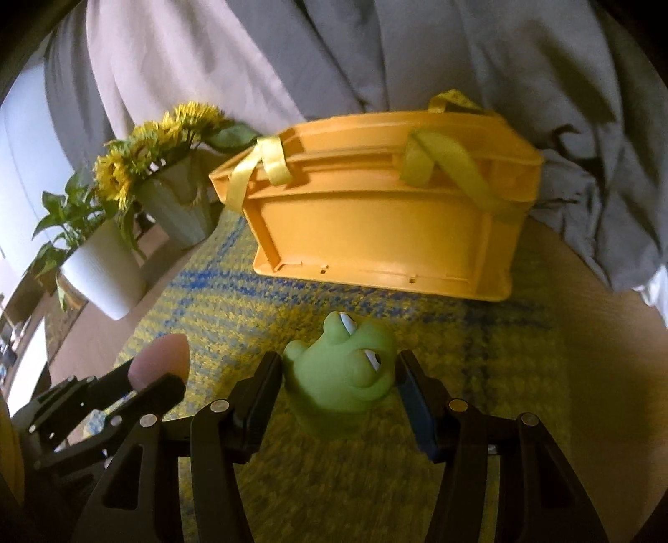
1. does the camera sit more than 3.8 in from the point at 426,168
yep
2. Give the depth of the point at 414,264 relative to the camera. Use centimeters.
roughly 22.9 cm
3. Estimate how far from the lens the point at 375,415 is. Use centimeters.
roughly 17.1 cm
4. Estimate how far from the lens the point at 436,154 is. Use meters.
roughly 0.129 m
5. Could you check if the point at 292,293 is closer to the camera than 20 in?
yep
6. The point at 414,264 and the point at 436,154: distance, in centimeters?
roughly 11.5 cm
